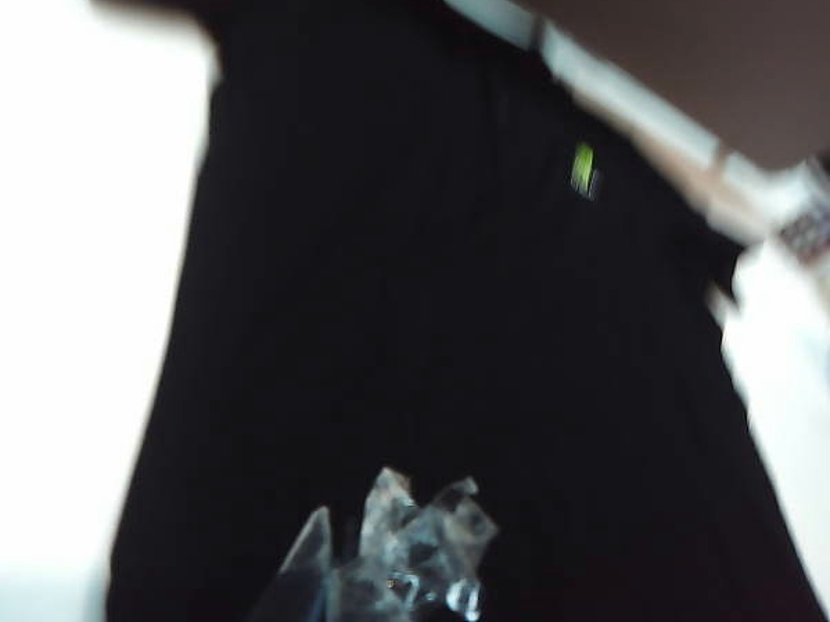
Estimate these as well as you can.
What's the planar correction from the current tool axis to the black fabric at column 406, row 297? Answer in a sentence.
The alignment correction needed for the black fabric at column 406, row 297 in the tool frame is 1.2 cm right and 9.7 cm down.
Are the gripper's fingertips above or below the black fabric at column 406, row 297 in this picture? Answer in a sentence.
In the picture, the gripper's fingertips are below the black fabric at column 406, row 297.
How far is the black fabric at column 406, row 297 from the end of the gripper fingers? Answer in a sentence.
Right now, the black fabric is 26.6 cm from the gripper tips.
